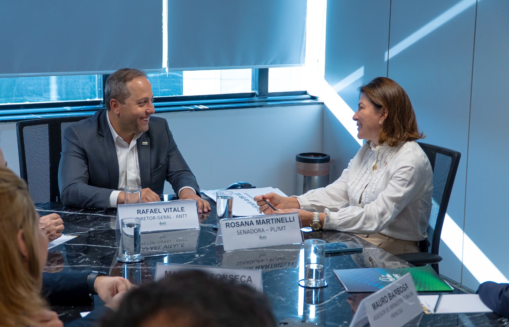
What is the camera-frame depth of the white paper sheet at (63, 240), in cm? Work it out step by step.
Edges: (48, 249), (77, 235)
True size across the line of sight ≈ 11.8 cm
Size in the image = √((77 − 48)² + (249 − 235)²) = 32 px
Focal length ≈ 500 px
Depth = focal length × true size / size in the image = 500 × 11.8 / 32 = 184.4 cm
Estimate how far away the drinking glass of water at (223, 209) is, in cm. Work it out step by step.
Edges: (219, 190), (218, 224)
True size across the line of sight ≈ 13.4 cm
Size in the image = √((219 − 218)² + (224 − 190)²) = 34 px
Depth = focal length × true size / size in the image = 500 × 13.4 / 34 = 197.1 cm
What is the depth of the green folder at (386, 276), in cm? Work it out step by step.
Edges: (338, 279), (442, 278)
True size across the line of sight ≈ 31.6 cm
Size in the image = √((442 − 338)² + (279 − 278)²) = 104 px
Depth = focal length × true size / size in the image = 500 × 31.6 / 104 = 151.9 cm
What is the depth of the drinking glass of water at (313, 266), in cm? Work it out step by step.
Edges: (313, 238), (313, 287)
True size across the line of sight ≈ 14.6 cm
Size in the image = 287 − 238 = 49 px
Depth = focal length × true size / size in the image = 500 × 14.6 / 49 = 149.0 cm
